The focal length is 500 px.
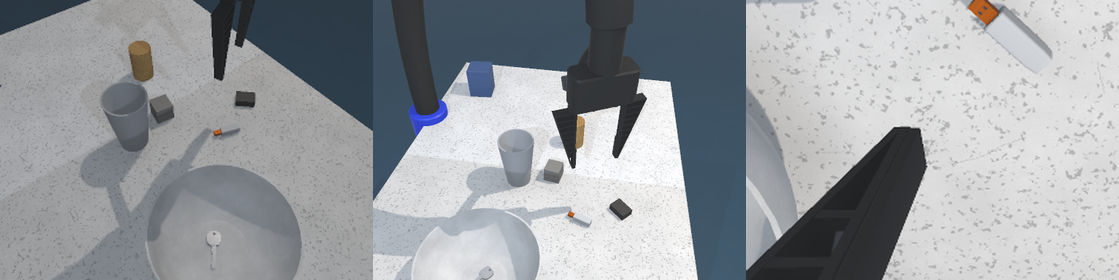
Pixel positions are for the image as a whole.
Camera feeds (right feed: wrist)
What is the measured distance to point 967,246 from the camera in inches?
12.76

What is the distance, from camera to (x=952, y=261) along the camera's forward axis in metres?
0.333

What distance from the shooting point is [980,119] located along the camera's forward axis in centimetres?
27.1

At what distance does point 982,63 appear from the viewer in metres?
0.253

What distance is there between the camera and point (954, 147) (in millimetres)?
285

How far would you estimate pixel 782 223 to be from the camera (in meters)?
0.242
